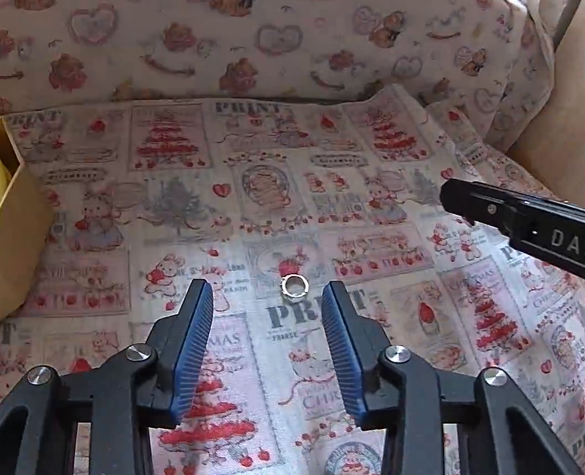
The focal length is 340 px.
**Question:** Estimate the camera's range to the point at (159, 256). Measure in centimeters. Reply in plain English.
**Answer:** I'd estimate 16.1cm.

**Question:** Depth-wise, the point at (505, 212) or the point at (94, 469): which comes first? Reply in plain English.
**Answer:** The point at (94, 469) is the nearer one.

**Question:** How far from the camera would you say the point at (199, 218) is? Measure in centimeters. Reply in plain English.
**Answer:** 17.9cm or so.

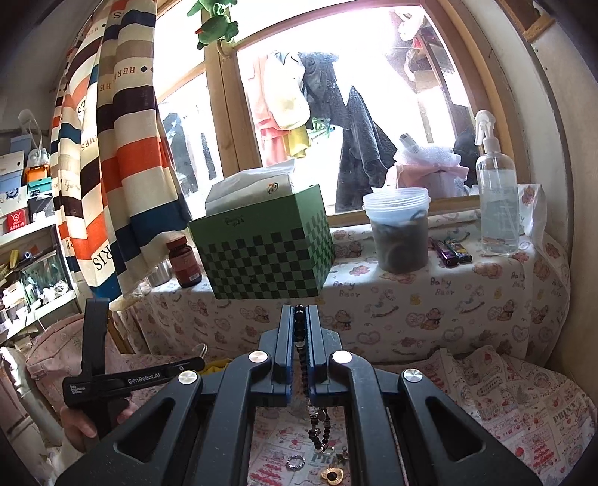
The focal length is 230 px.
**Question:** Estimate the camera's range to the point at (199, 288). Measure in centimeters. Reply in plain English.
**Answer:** I'd estimate 41.7cm.

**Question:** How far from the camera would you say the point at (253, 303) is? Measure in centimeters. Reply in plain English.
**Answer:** 35.9cm or so.

